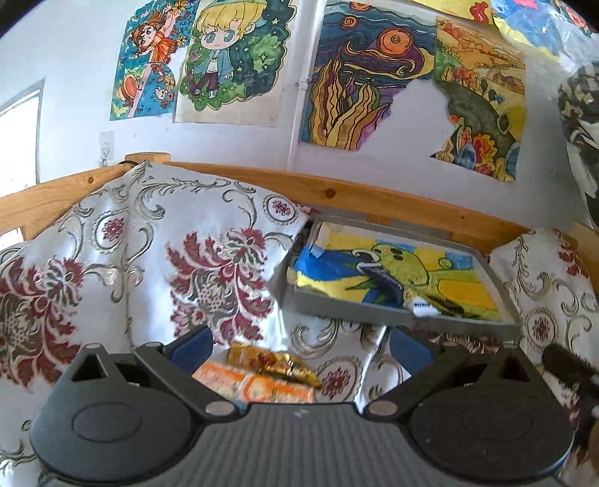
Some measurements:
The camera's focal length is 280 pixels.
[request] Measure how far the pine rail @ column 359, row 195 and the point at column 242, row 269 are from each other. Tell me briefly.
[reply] Looks like 11.4 inches.
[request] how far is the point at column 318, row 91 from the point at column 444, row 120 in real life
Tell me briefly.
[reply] About 11.3 inches, straight-line.
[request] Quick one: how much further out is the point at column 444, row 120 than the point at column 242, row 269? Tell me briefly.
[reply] Around 5.4 inches deeper.
